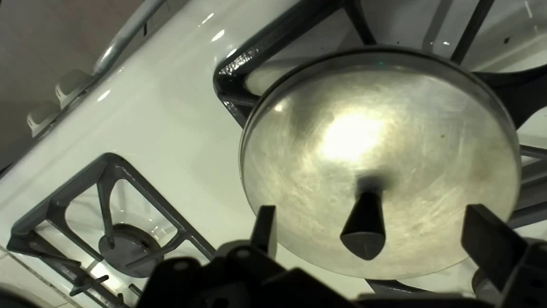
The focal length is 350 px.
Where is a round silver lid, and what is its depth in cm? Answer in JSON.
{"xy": [379, 115], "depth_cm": 16.7}
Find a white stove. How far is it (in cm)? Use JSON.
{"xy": [151, 117], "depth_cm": 32.7}
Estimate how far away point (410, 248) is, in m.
0.22
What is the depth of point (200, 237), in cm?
40.8
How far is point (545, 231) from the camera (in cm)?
33.5
